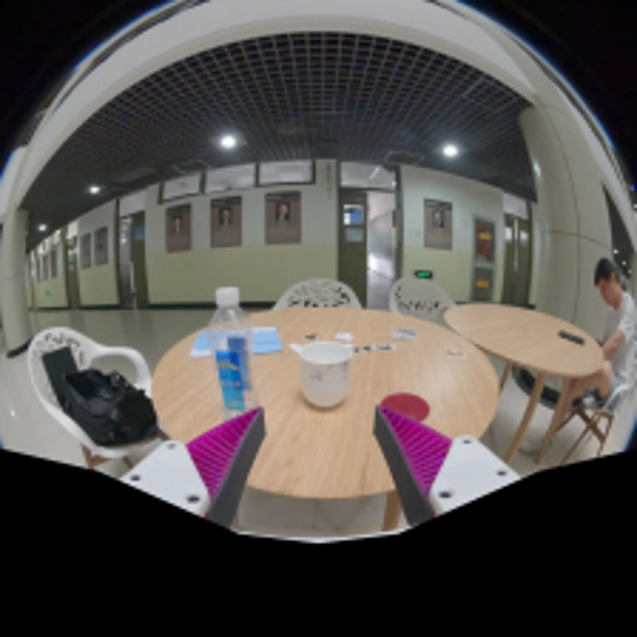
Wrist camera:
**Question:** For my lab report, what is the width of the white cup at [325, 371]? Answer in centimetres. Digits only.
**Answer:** 7.5

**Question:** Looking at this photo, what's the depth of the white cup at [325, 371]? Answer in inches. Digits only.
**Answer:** 15.5

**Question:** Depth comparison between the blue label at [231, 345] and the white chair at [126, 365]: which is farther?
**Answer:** white chair

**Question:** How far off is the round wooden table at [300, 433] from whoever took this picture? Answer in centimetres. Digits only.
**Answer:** 36.0

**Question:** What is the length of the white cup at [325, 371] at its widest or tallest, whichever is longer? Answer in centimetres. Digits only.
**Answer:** 11.8

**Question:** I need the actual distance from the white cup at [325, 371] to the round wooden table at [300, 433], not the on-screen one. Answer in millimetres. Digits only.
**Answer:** 109

